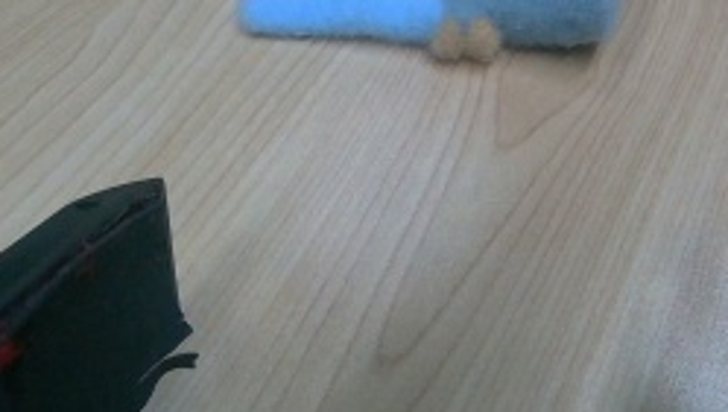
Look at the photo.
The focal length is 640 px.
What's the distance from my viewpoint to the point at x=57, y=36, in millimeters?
199 mm
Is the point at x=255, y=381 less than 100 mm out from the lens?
no
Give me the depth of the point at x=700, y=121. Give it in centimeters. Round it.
15 cm
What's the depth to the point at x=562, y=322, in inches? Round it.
5 in
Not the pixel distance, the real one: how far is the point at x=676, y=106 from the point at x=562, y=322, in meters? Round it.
0.07 m
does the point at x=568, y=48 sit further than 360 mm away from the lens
no
